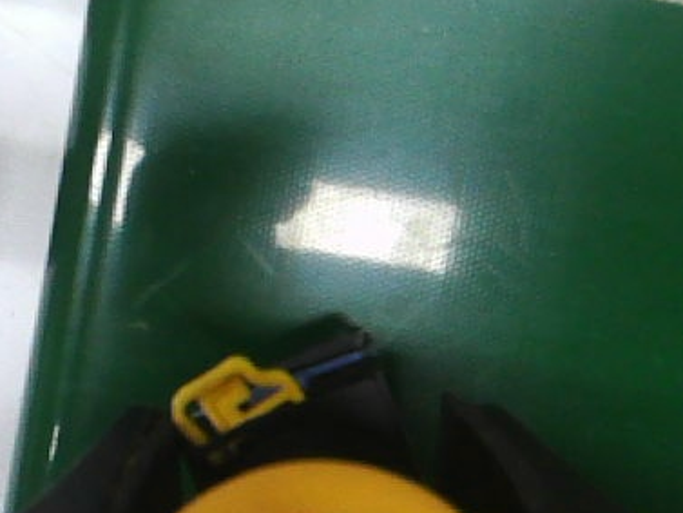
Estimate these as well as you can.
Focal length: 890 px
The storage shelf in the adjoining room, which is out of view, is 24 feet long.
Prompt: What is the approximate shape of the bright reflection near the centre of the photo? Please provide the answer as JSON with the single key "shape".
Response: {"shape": "rectangle"}

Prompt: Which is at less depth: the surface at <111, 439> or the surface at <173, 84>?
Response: Of the surface at <111, 439> and the surface at <173, 84>, the shallower in depth is the surface at <111, 439>.

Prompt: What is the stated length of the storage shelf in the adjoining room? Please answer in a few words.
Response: 24 feet

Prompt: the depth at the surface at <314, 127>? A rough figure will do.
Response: From the lens, the surface at <314, 127> is about 15 centimetres away.

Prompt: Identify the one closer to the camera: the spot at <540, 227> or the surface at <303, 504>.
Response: Checking the spot at <540, 227> against the surface at <303, 504>, the one with less depth is the surface at <303, 504>.

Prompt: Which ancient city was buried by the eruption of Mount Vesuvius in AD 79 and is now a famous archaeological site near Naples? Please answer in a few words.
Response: Pompeii

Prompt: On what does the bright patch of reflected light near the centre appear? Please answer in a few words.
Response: On the green surface

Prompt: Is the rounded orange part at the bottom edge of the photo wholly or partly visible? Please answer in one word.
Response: Partly

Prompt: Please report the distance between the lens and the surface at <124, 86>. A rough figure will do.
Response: The distance from the camera to the surface at <124, 86> is 15 centimetres.

